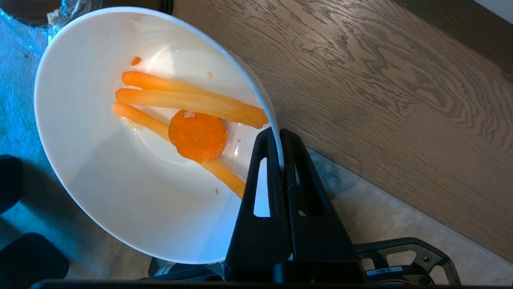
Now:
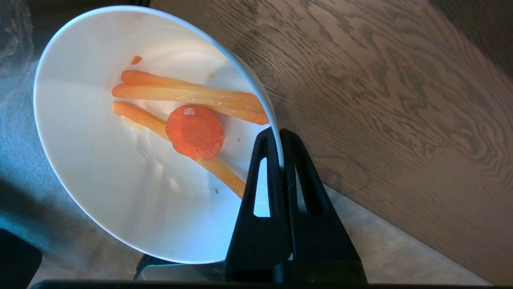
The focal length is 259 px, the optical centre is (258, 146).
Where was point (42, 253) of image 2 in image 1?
[70, 261]
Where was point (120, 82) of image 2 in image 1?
moved
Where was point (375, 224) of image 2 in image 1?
[375, 196]
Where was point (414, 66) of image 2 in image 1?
[367, 33]
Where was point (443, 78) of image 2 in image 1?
[393, 40]
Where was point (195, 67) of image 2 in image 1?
moved
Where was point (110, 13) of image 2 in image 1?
on the gripper
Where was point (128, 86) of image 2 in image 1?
moved
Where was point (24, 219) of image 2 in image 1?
[61, 221]
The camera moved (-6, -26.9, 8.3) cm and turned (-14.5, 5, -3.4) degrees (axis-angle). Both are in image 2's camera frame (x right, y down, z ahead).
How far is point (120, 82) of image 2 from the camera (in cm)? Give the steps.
Match in image 1: it moved, so can't triangulate
Estimated depth ≈ 13.9 cm
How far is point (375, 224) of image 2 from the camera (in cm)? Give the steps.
Match in image 1: (375, 196)
Lens distortion: small
With the camera's turn undone = (375, 196) rotated by (14.5, -5, 3.4) degrees = (346, 135)
Disparity in y = 135 - 224 = -89 px
Pixels from centre = 135 - 146 = -11 px
Depth = (focal length * move down - pixels from centre * move ahead) / disparity = (259 * (-26.9) - (-11) * 8.3) / (-89) = (-6967.1 - (-91.3)) / (-89) = -6875.8 / (-89) = 77.3 cm
